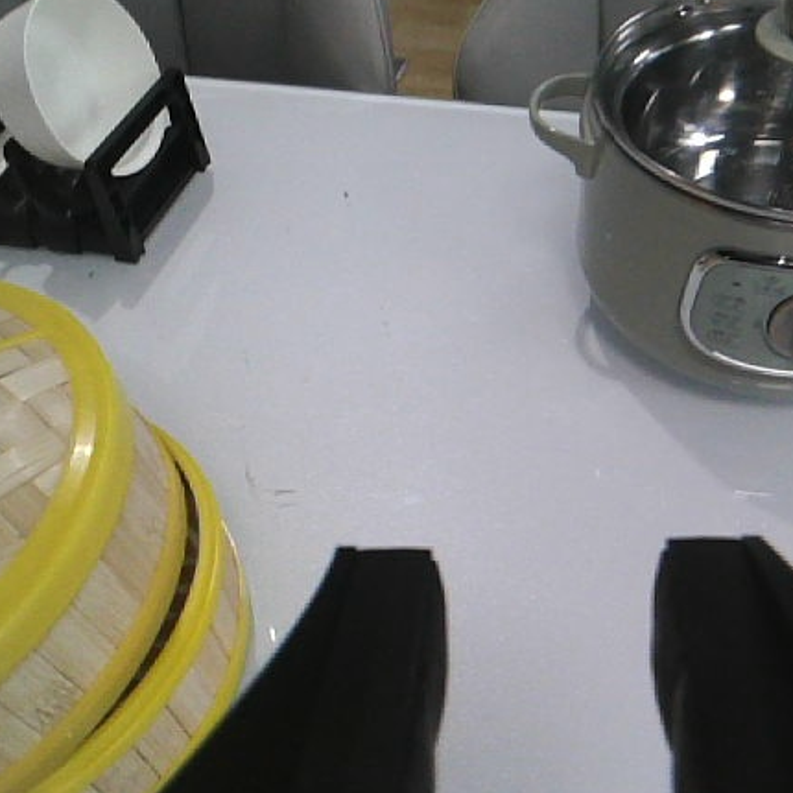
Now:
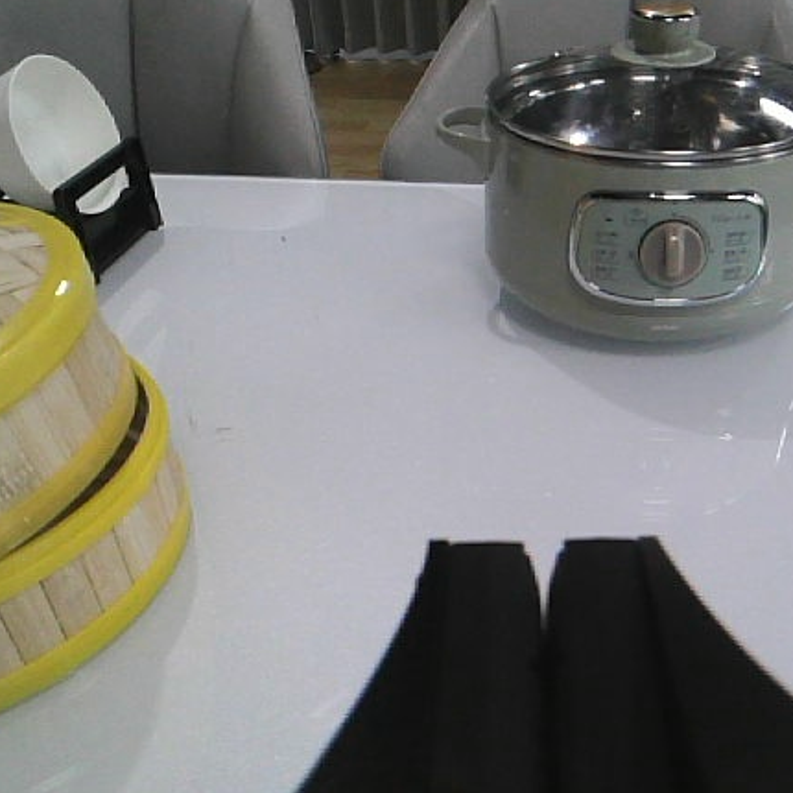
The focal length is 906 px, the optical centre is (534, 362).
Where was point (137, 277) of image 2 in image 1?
[186, 243]
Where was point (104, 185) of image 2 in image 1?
[142, 137]
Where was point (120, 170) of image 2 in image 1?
[161, 113]
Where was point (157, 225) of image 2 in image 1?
[205, 166]
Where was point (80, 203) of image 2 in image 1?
[115, 168]
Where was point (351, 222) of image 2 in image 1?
[422, 169]
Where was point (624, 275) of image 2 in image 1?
[746, 343]
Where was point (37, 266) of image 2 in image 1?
[61, 424]
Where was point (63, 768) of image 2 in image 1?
out of view
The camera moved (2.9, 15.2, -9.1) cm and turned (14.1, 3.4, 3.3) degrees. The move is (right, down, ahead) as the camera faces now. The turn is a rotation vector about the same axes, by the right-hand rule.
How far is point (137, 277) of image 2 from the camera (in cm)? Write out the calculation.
In image 1: (186, 243)
Lens distortion: small
Corrected for the turn = (186, 243) rotated by (-14.1, -3.4, -3.3) degrees = (122, 489)
Disparity in y = 489 - 277 = 212 px
Pixels from centre = 489 - 362 = 127 px
Depth = (focal length * move down - pixels from centre * move ahead) / disparity = (906 * 15.2 - 127 * (-9.1)) / 212 = (13771.2 - (-1155.7)) / 212 = 14926.9 / 212 = 70.4 cm
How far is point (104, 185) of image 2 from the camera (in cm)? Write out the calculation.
In image 1: (142, 137)
Lens distortion: small
Corrected for the turn = (142, 137) rotated by (-14.1, -3.4, -3.3) degrees = (82, 386)
Disparity in y = 386 - 185 = 201 px
Pixels from centre = 386 - 362 = 24 px
Depth = (focal length * move down - pixels from centre * move ahead) / disparity = (906 * 15.2 - 24 * (-9.1)) / 201 = (13771.2 - (-218.4)) / 201 = 13989.6 / 201 = 69.6 cm
